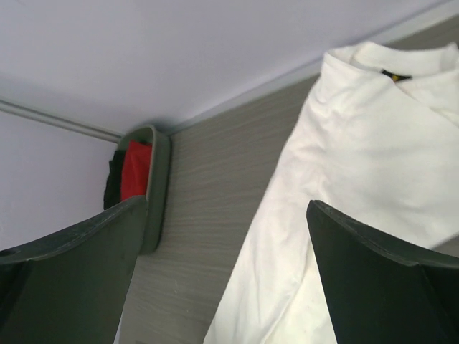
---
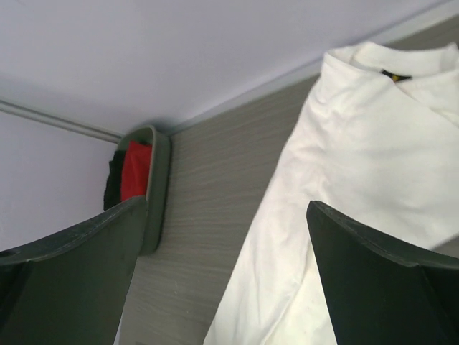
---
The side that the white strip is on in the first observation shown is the right.
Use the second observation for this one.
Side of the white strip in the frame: right.
